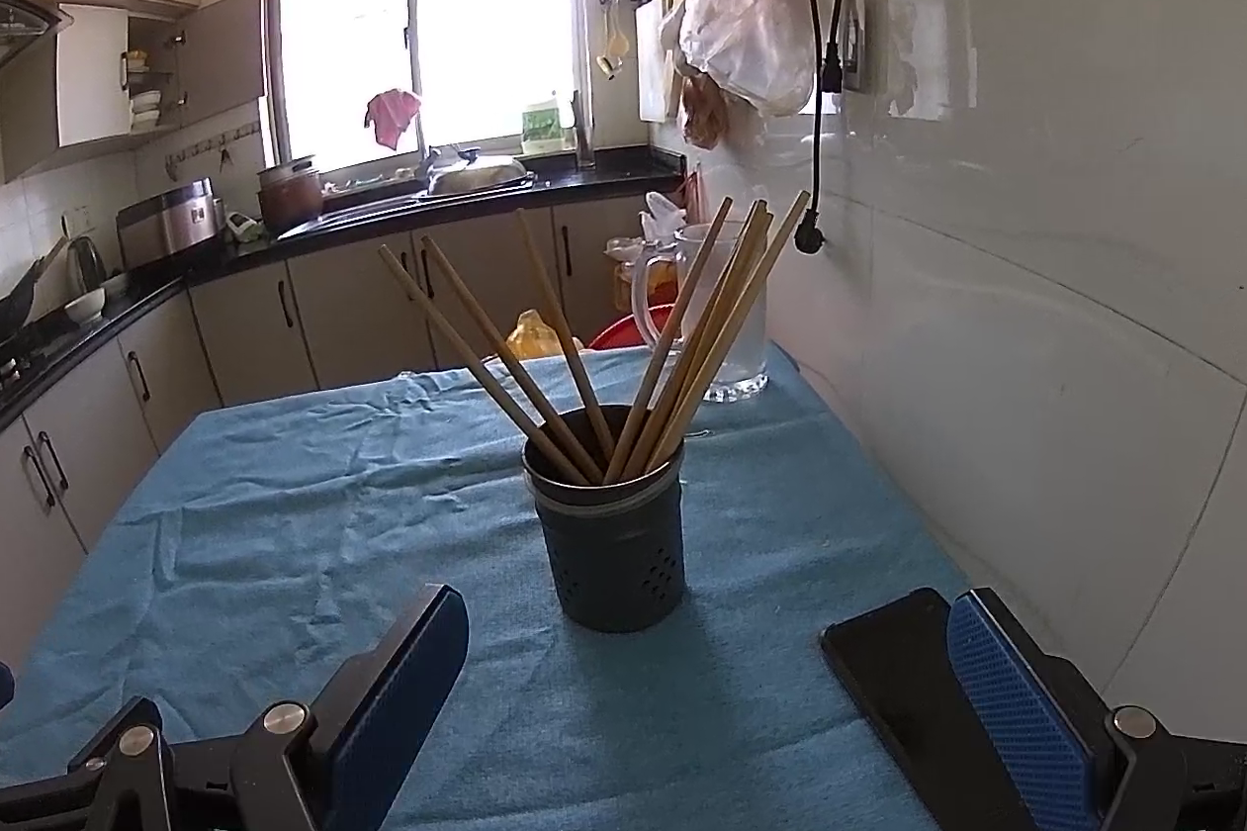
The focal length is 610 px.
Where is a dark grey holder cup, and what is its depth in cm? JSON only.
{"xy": [616, 539], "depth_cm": 28.2}
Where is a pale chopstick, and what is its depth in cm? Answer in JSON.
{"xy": [533, 432], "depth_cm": 29.9}
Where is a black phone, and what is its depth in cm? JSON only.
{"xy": [885, 656], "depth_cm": 28.3}
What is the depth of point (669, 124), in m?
1.528
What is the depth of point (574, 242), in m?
1.465
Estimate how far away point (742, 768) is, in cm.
24.0
